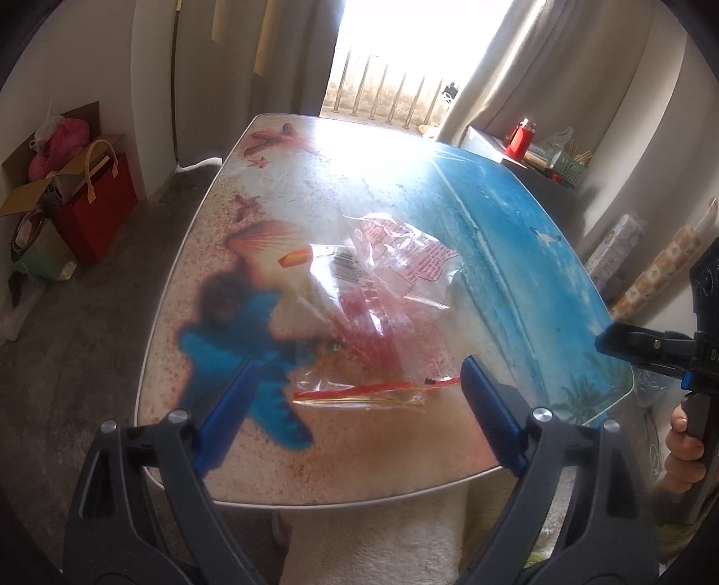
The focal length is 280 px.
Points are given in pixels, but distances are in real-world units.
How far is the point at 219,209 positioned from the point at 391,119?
2.188 m

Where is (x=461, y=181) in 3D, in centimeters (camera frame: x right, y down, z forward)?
(17.0, -17.9, 42.5)

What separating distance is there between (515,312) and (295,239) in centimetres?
23.6

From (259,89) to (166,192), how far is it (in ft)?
1.896

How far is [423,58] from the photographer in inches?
59.56

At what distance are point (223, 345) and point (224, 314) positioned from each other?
0.025 metres

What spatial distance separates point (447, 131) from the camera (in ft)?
3.895

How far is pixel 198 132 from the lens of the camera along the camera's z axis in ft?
2.991

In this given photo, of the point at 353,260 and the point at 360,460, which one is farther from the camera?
the point at 353,260

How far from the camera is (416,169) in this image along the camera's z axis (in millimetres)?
403

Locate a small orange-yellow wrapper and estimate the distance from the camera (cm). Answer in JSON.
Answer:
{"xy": [295, 259], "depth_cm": 23.2}

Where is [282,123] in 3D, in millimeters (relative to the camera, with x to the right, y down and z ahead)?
(-143, -295, 423)

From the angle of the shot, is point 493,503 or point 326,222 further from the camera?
point 326,222

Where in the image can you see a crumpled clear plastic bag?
(396, 270)

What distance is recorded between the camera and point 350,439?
0.505 ft

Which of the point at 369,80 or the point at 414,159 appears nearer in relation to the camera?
the point at 414,159

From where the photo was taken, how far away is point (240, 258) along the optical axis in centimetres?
21.8

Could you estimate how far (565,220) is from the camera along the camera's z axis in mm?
1225

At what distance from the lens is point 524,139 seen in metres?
0.845
